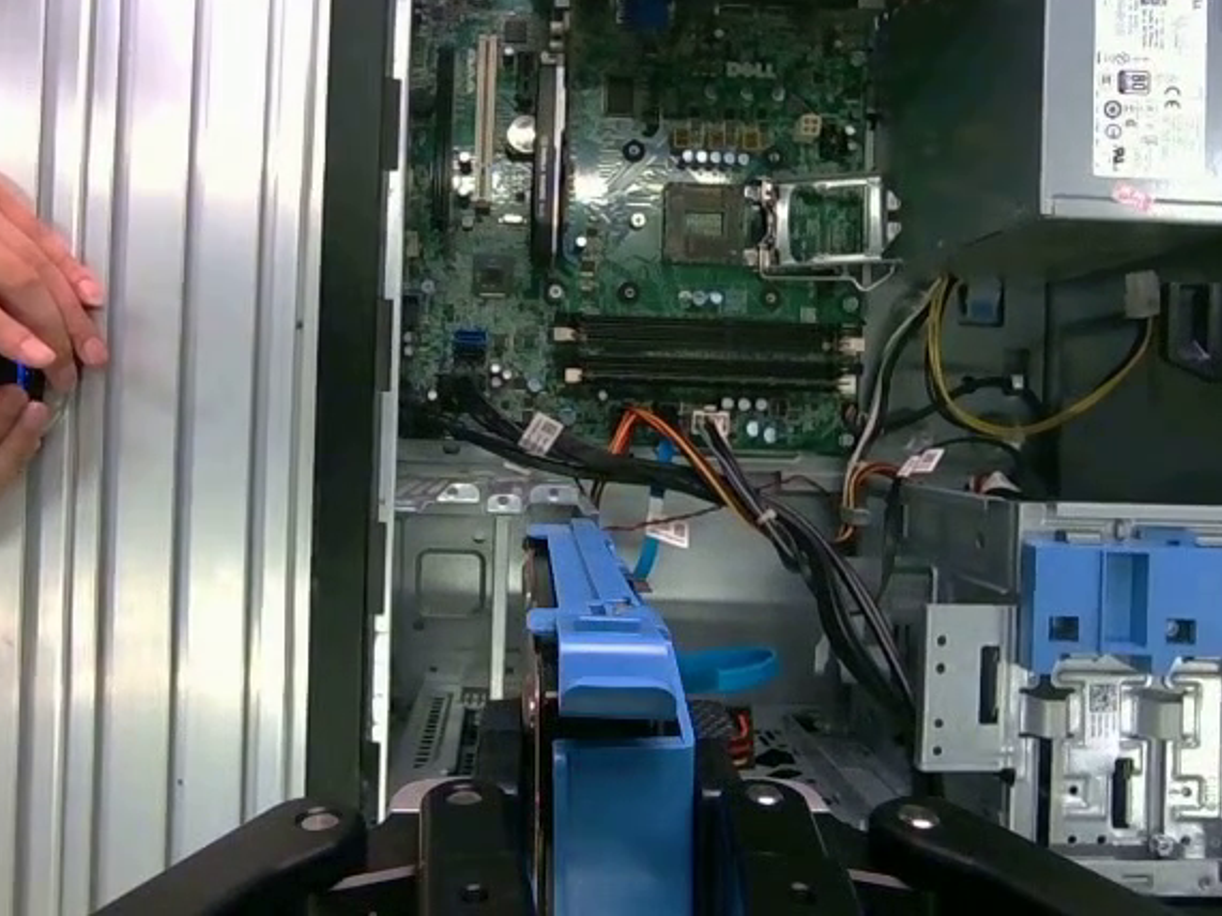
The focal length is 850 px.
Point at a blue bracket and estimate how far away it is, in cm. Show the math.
Position in the image: (621, 786)
Edge pixels: (558, 724), (688, 712)
Size in the image = sqrt((688 - 558)**2 + (724 - 712)**2) = 131 px
Actual size ~ 2.0 cm
Depth = focal length * actual size / size in the image = 850 * 2.0 / 131 = 13.0 cm
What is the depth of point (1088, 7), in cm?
31.1
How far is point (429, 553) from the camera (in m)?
0.456
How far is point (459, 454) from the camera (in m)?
0.451
